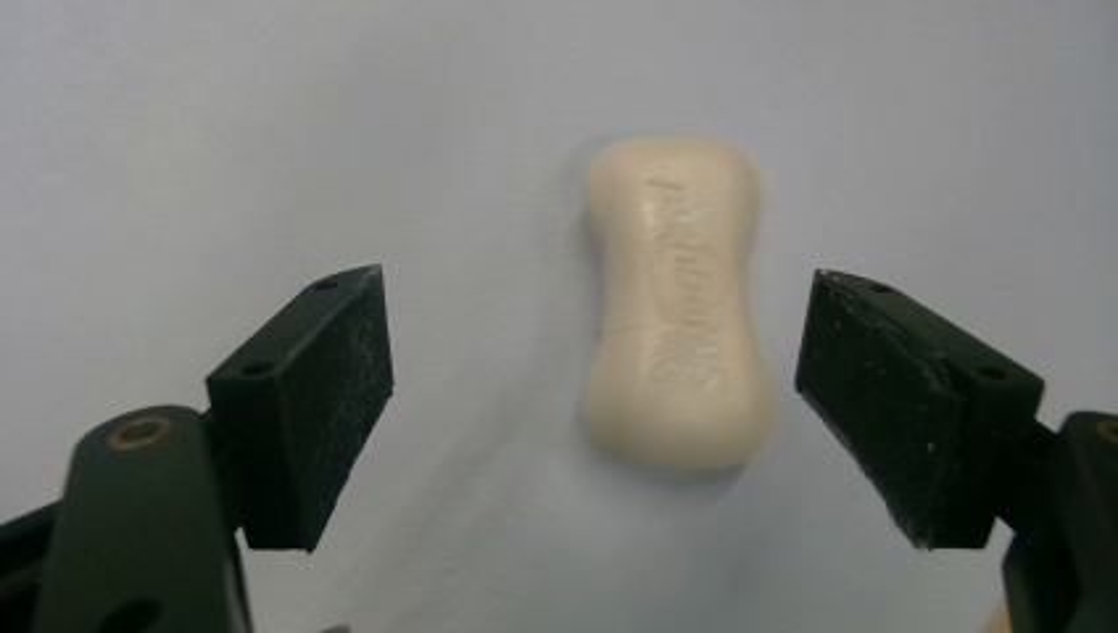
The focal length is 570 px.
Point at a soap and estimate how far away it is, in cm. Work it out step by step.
Position in the image: (678, 301)
Edges: (677, 138), (677, 468)
Size in the image = 468 − 138 = 330 px
True size ≈ 8.9 cm
Depth = focal length × true size ÷ size in the image = 570 × 8.9 ÷ 330 = 15.4 cm
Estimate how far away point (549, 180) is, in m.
0.186
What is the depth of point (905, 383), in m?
0.078
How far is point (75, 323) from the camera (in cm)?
17.2
